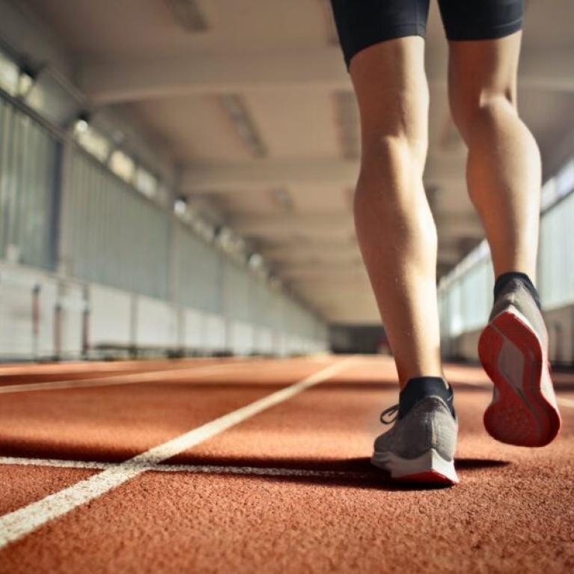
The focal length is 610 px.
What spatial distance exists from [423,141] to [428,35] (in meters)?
10.1

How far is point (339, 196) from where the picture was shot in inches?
779

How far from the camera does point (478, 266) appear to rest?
2662 cm

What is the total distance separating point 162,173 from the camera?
53.1ft

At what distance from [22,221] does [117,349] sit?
4.21m

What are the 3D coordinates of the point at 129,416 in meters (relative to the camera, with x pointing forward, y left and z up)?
(2.21, 0.57, -0.47)

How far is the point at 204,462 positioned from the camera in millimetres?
1282

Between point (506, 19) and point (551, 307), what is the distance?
15399 mm

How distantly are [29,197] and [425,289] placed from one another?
10.2 metres

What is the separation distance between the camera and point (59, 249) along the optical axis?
1100 centimetres

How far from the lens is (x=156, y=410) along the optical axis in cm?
245

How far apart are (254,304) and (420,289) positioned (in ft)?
94.7

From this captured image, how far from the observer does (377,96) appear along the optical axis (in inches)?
51.2

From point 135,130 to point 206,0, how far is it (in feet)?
18.2

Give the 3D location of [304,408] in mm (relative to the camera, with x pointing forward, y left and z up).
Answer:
(2701, -76, -540)

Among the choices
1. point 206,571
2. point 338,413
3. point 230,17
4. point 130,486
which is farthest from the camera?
point 230,17

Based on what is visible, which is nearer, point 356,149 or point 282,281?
point 356,149

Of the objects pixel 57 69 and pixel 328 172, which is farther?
pixel 328 172

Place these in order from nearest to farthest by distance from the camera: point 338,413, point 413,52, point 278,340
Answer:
point 413,52 → point 338,413 → point 278,340

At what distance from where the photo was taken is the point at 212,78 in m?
10.6

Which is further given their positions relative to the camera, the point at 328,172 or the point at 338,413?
the point at 328,172

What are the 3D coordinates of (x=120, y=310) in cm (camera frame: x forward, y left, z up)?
(1395, 382, -55)

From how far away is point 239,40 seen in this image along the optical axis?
10.4m
